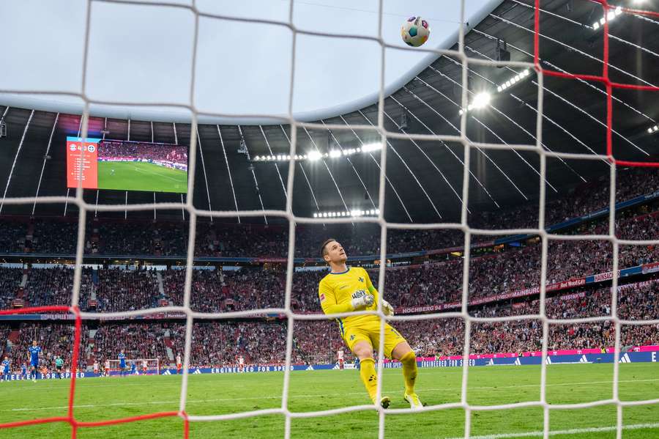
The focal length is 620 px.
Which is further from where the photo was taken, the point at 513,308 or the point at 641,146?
the point at 513,308

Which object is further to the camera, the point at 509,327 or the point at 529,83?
the point at 509,327

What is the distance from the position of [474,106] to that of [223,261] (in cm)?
1971

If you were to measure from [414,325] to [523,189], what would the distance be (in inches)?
352

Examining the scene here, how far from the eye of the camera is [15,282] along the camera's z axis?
32125 millimetres

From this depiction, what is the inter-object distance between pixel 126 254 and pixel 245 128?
13216 millimetres

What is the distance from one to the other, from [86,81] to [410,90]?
18535 mm

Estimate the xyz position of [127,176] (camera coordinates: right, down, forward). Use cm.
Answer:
(-738, -155, 2275)

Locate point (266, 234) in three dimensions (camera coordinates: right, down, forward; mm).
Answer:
(-3820, 928, 37625)

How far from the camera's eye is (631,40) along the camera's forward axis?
16.7 metres

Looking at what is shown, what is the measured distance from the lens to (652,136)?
2322 centimetres

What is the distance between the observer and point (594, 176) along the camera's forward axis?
2870 cm

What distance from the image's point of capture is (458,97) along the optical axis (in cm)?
2125

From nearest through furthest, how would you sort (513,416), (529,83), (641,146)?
(513,416)
(529,83)
(641,146)

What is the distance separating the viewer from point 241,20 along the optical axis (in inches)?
143

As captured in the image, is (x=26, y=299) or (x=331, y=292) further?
(x=26, y=299)

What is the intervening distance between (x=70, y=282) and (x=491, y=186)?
22.2m

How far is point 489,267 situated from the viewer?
33000 mm

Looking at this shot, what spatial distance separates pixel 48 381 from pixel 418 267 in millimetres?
21806

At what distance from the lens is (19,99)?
21891 millimetres

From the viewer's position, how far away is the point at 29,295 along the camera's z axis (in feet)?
104

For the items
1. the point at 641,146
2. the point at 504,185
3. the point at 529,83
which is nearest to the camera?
the point at 529,83

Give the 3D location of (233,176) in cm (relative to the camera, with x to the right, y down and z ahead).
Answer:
(-466, -205, 3016)
